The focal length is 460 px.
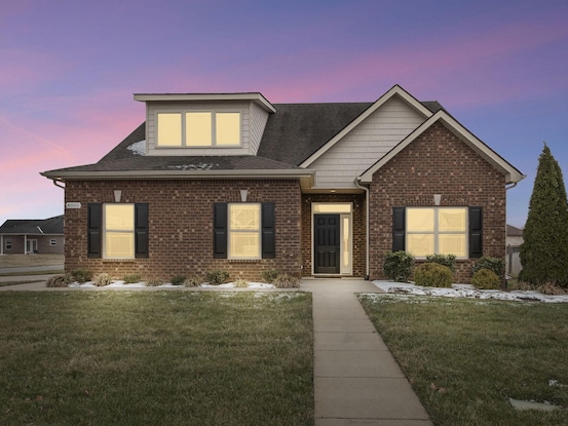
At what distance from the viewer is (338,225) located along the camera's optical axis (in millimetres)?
17162

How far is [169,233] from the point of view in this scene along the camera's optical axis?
48.6 feet

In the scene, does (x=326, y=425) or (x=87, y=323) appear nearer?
(x=326, y=425)

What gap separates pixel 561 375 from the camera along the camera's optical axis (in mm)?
5541

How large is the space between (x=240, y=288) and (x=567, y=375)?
904 cm

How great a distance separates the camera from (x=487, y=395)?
4779mm

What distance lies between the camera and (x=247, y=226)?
14858 millimetres

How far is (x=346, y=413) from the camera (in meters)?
4.34

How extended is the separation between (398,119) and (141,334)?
12379 millimetres

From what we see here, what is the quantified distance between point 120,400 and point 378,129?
13.9m

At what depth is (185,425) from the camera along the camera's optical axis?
4.02 m

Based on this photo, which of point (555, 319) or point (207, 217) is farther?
point (207, 217)

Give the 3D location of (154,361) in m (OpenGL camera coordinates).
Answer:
(-1.66, -1.92, -5.97)

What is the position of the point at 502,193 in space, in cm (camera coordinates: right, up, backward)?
(706, 63, -1488)

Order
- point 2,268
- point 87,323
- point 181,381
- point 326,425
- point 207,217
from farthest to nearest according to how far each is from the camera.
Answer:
point 2,268, point 207,217, point 87,323, point 181,381, point 326,425

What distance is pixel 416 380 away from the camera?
17.1ft

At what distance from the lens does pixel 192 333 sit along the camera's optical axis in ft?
24.9

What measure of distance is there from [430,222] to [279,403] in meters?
11.8

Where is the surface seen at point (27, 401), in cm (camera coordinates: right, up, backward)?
(-254, -187, -462)

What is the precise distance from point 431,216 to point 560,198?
12.1 feet

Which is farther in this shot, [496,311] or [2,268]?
[2,268]

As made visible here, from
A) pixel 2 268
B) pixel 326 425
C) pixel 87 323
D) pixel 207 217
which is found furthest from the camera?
pixel 2 268

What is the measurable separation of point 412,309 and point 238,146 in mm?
9283
